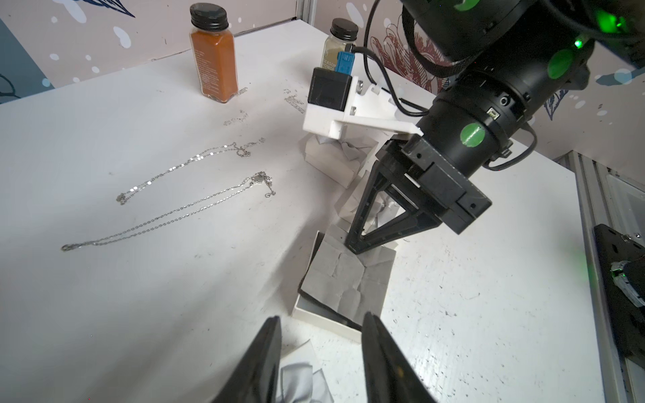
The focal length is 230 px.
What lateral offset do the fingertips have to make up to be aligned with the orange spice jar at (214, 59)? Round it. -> Left by 14 centimeters
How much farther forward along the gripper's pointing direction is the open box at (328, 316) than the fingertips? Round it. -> 7 centimeters
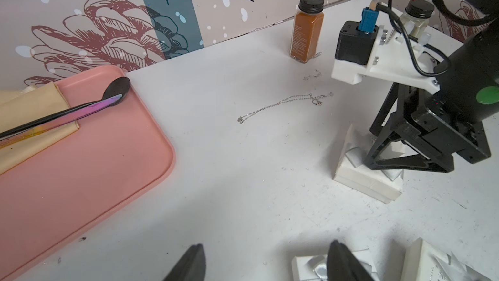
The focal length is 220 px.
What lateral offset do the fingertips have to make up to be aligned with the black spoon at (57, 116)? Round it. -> Left by 31 centimeters
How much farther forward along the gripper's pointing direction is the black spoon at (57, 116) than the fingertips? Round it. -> 24 centimeters
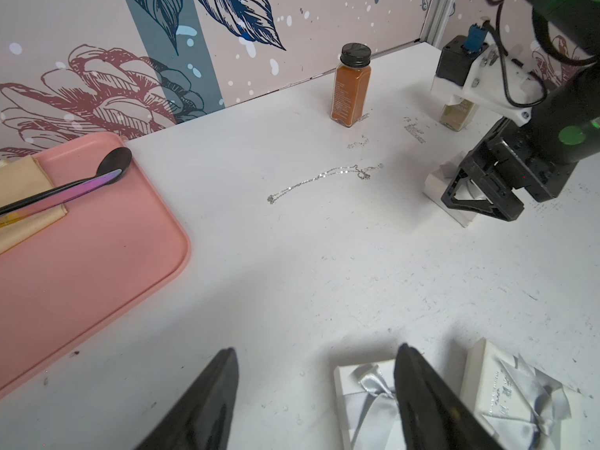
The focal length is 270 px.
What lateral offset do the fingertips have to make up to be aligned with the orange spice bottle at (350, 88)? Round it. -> Right by 5 centimeters
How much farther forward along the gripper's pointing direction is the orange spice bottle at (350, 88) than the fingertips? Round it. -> 36 centimeters
